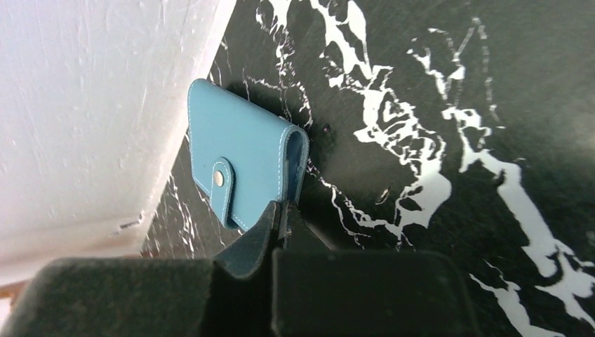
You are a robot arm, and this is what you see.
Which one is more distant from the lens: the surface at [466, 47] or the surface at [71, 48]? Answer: The surface at [71, 48]
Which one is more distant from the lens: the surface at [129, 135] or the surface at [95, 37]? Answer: The surface at [129, 135]
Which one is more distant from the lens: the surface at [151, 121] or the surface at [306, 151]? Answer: The surface at [151, 121]
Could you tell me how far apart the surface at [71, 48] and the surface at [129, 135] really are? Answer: 4.4 inches
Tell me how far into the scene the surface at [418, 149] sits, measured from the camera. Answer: 3.9 inches
